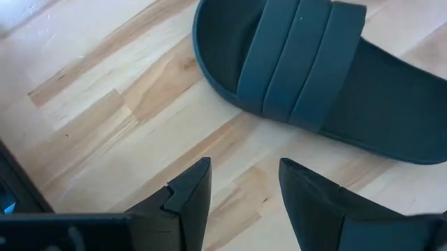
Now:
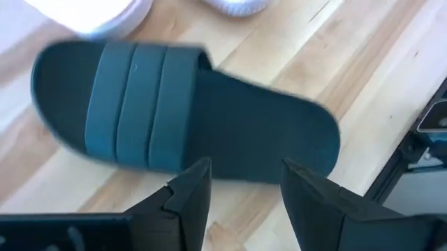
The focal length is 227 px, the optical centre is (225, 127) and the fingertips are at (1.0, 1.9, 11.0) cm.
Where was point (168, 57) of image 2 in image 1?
[333, 13]
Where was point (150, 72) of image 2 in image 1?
[314, 25]
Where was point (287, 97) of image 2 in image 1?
[424, 74]
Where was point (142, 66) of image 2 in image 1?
[306, 18]
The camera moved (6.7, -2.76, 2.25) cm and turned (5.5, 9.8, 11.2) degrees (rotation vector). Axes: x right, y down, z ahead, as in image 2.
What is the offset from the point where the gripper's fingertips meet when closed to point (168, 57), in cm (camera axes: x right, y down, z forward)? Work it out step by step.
Match in image 1: (333, 13)
Lens distortion: small
Corrected for the turn = (333, 13) rotated by (-5.5, -9.8, -11.2) degrees = (266, 31)
Parallax in x = 266 − 168 = 98 px
Pixels from centre = 266 − 225 = 41 px
Depth = (focal length × move right − pixels from centre × move ahead) / parallax = (227 × 6.7 − 41 × 2.25) / 98 = (1520.9 − 92.25) / 98 = 1428.65 / 98 = 14.6 cm
Right of the camera = (x − centre x) × depth / focal length = (168 − 225) × 14.6 / 227 = -3.7 cm
Down from the camera = (y − centre y) × depth / focal length = (57 − 127) × 14.6 / 227 = -4.5 cm
Offset = (right, down, depth) − fingertips = (-3.7, -4.5, 14.6) − (1.0, 1.9, 11.0) = (-4.7, -6.4, 3.6) cm
If I closed now, would that point be between the fingertips? no
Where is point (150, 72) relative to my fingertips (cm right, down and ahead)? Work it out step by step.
Match in image 1: (314, 25)
Lens distortion: small
Corrected for the turn = (314, 25) rotated by (-5.5, -9.8, -11.2) degrees = (252, 43)
Parallax in x = 252 − 150 = 102 px
Pixels from centre = 252 − 225 = 27 px
Depth = (focal length × move right − pixels from centre × move ahead) / parallax = (227 × 6.7 − 27 × 2.25) / 102 = (1520.9 − 60.75) / 102 = 1460.15 / 102 = 14.3 cm
Right of the camera = (x − centre x) × depth / focal length = (150 − 225) × 14.3 / 227 = -4.7 cm
Down from the camera = (y − centre y) × depth / focal length = (72 − 127) × 14.3 / 227 = -3.5 cm
Offset = (right, down, depth) − fingertips = (-4.7, -3.5, 14.3) − (1.0, 1.9, 11.0) = (-5.7, -5.4, 3.3) cm
If I closed now, would that point be between the fingertips? no
